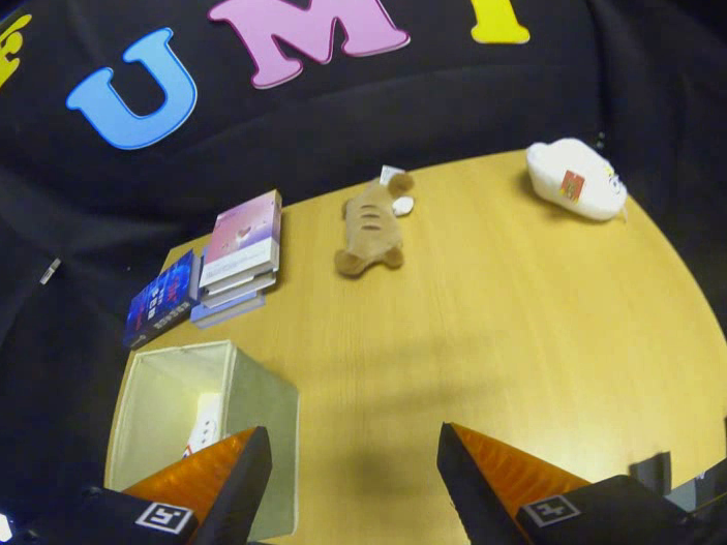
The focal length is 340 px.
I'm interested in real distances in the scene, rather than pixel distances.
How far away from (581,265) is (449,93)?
0.422 m

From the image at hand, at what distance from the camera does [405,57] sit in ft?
1.559

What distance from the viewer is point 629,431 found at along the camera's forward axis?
20.7 cm

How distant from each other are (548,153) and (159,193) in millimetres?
810

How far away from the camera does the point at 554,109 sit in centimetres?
52.6

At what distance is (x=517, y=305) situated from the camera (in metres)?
0.348

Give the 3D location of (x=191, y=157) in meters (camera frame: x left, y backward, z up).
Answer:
(0.371, -0.639, 0.298)

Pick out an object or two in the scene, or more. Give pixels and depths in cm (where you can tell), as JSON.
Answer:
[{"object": "brown plush toy", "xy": [369, 226]}, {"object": "wooden table", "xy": [512, 351], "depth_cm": 31.7}, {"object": "white plush toy", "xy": [576, 180]}, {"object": "dark blue book", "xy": [162, 299]}]

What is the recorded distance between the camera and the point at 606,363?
0.263m

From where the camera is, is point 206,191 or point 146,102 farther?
point 206,191

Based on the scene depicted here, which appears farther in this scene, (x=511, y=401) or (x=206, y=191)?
(x=206, y=191)

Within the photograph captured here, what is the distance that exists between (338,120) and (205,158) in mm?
302

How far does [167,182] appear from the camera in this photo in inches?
26.83

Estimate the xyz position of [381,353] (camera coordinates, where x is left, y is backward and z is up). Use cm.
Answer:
(-2.0, -37.4, -10.5)

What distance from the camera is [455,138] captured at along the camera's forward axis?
0.611 metres

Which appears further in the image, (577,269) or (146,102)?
(146,102)

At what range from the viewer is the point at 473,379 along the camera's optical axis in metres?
0.314

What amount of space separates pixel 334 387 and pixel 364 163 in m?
0.514
